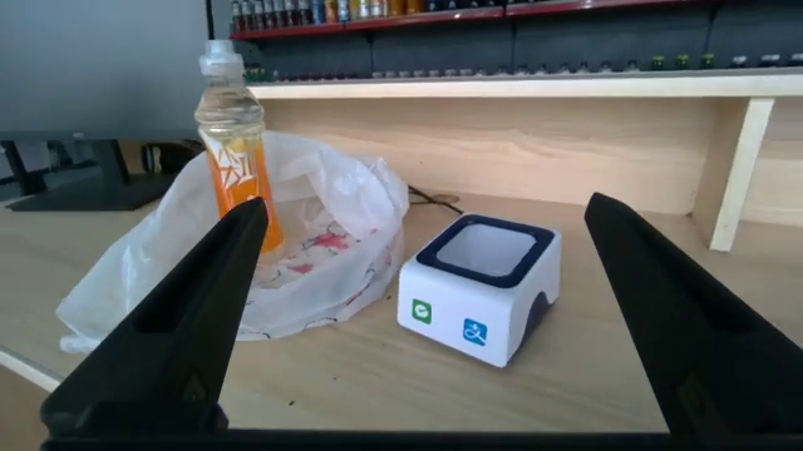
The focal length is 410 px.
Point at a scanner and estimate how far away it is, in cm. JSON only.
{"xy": [484, 295], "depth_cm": 28.2}
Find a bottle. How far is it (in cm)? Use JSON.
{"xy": [233, 150], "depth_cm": 41.5}
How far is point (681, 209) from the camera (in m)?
0.514
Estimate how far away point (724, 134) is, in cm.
42.9
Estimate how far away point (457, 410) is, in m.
0.263
